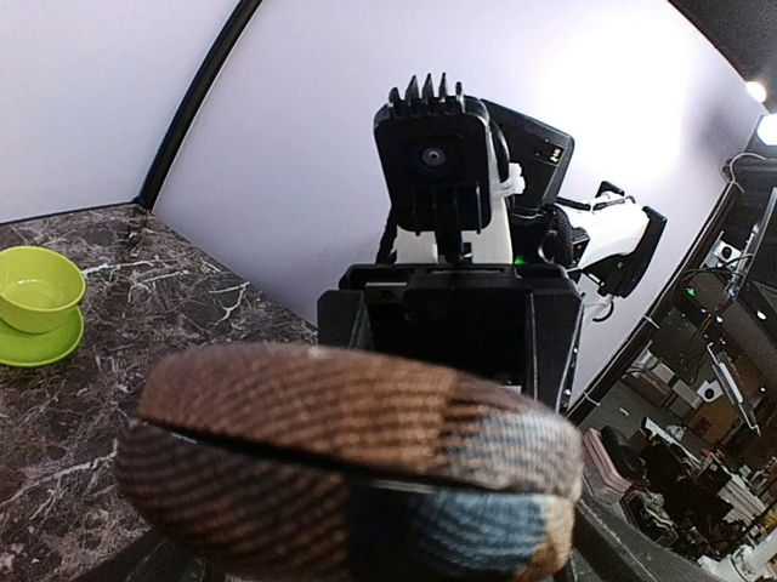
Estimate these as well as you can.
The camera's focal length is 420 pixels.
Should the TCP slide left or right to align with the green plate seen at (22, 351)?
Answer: left
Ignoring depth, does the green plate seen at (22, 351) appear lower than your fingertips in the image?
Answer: no
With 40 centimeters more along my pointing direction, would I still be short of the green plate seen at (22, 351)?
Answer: no
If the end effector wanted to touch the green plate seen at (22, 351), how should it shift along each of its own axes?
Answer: 35.0 centimeters left, 8.7 centimeters down and 18.7 centimeters forward
